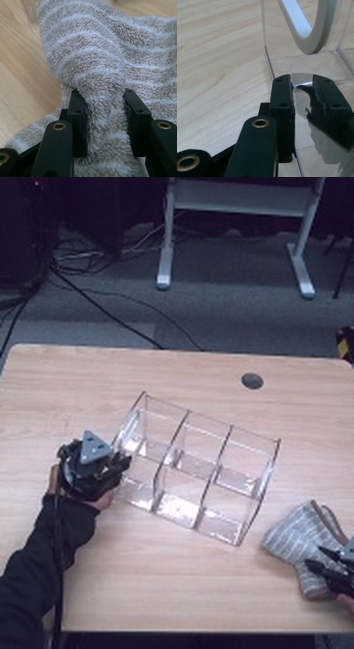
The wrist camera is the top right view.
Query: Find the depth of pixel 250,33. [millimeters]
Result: 238 mm
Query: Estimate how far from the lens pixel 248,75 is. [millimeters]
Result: 195 mm
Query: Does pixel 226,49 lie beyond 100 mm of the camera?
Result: yes
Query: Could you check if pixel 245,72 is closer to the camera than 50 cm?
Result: yes
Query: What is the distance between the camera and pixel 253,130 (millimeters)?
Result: 72 mm
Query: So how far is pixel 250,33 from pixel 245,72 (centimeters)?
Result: 6.2 cm
